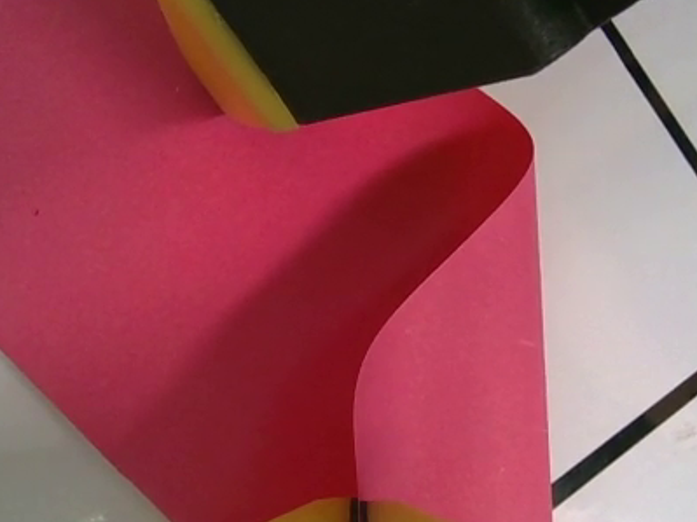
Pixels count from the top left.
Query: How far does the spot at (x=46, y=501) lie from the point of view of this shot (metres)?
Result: 0.109 m
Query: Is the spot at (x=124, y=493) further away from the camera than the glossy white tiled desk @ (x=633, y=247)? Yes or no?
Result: no
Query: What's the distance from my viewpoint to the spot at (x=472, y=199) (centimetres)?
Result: 13.7 cm
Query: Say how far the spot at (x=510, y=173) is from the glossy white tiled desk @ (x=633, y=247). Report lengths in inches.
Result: 1.2 in
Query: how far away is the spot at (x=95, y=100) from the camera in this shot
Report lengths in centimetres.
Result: 12.5 cm
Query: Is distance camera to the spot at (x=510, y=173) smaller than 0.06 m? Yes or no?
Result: no
